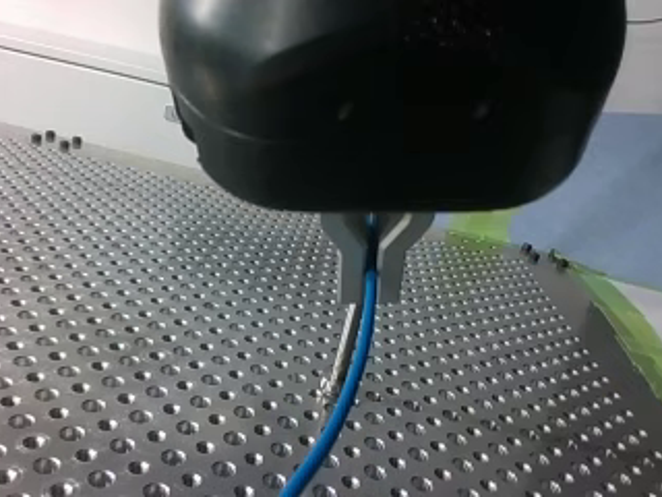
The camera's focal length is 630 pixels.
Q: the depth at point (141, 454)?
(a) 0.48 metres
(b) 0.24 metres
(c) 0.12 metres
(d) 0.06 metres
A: (b) 0.24 metres
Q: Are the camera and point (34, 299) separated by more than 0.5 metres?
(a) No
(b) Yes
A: (a) No
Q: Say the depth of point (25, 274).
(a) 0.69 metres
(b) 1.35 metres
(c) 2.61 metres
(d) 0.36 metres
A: (d) 0.36 metres
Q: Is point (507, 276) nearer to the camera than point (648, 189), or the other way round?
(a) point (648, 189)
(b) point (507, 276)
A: (b) point (507, 276)
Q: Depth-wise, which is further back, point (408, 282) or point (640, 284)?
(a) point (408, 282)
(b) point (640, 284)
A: (b) point (640, 284)
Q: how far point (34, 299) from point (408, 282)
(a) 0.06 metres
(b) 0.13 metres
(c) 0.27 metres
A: (c) 0.27 metres
